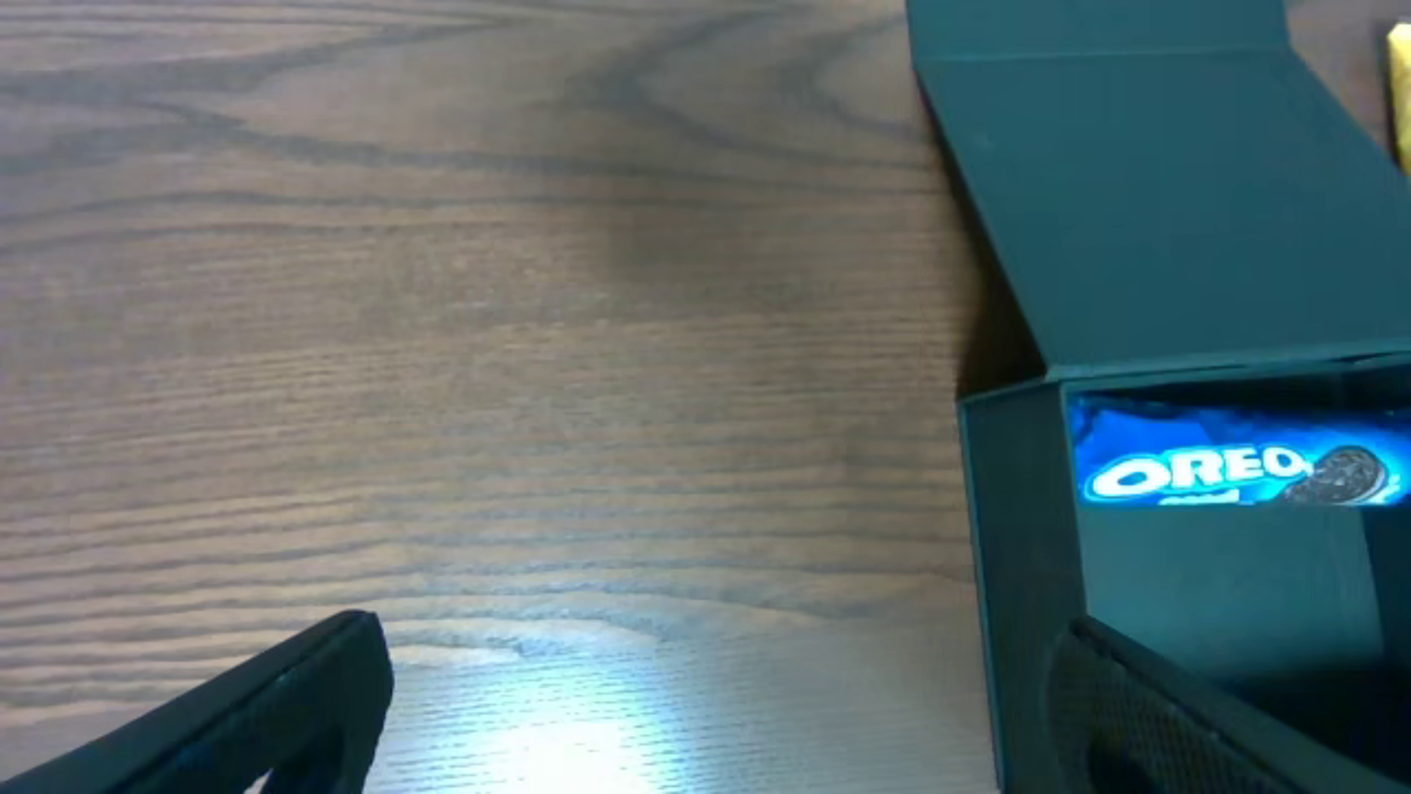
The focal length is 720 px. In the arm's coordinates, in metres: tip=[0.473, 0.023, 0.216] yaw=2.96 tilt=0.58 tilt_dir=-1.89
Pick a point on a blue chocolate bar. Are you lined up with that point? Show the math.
Blue chocolate bar: pixel (1162, 453)
Where the gripper would land: (659, 534)
Offset right in the image ≈ 0.205 m
Offset up in the image ≈ 0.037 m
Image right, in the arm's axes = (cos(yaw), sin(yaw)) = (cos(2.96), sin(2.96)) = (-0.984, 0.181)
Image up, in the arm's axes = (-sin(yaw), cos(yaw)) = (-0.181, -0.984)
Move = offset right × image right + offset up × image up = 0.205 × (-0.984, 0.181) + 0.037 × (-0.181, -0.984) = (-0.208, 0.001) m
Target = tip + move = (0.473, 0.023) + (-0.208, 0.001) = (0.265, 0.024) m
Length of the move = √((-0.208)² + 0.001²) = 0.208 m
Lined up (within 0.02 m)? 0.208 ≥ 0.02, so no
